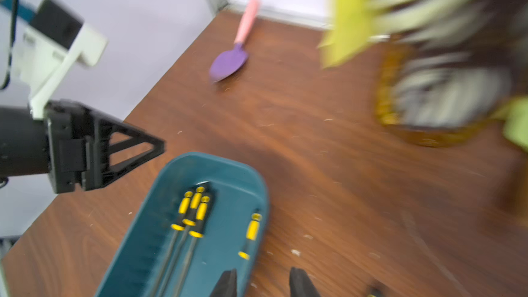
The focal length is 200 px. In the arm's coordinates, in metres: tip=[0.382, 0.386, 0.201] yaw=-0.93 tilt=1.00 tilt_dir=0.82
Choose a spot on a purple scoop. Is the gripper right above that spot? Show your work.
Purple scoop: at (230, 61)
Spot straight below the gripper: (291, 287)
Offset right in the picture ≈ -0.097 m
Offset up in the picture ≈ 0.407 m
Picture right, in the arm's axes = (cos(yaw), sin(yaw)) = (cos(-0.93), sin(-0.93)) = (0.598, -0.802)
Picture up, in the arm's axes = (-sin(yaw), cos(yaw)) = (0.802, 0.598)
Move = offset right × picture right + offset up × picture up = -0.097 × (0.598, -0.802) + 0.407 × (0.802, 0.598) = (0.268, 0.321) m
Target = tip + move = (0.382, 0.386) + (0.268, 0.321) = (0.650, 0.707) m
Distance to move = √(0.268² + 0.321²) = 0.418 m
Lined up (within 0.02 m)? 0.418 ≥ 0.02, so no
